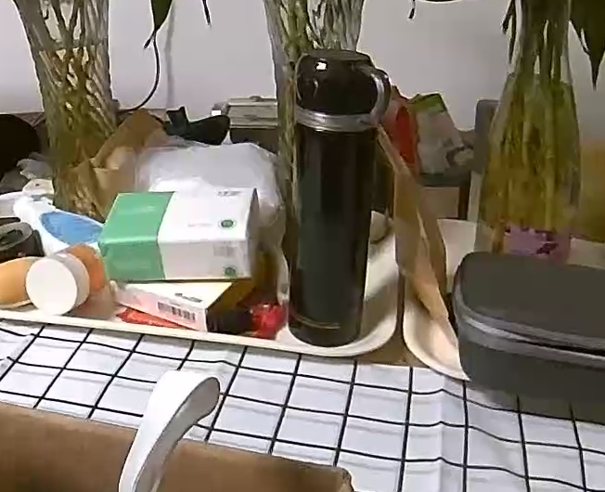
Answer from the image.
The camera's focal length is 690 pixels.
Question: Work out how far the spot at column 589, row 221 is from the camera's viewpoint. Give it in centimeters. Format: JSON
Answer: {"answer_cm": 83.6}

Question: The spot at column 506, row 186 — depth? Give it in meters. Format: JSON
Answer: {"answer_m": 0.687}

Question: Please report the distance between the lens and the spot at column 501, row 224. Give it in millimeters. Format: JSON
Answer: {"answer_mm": 699}

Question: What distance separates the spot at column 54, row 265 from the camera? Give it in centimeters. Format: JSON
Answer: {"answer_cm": 59.0}

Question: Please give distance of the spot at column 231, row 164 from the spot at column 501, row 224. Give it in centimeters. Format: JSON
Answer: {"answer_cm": 28.7}

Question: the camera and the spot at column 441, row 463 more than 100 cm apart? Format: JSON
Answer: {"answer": false}

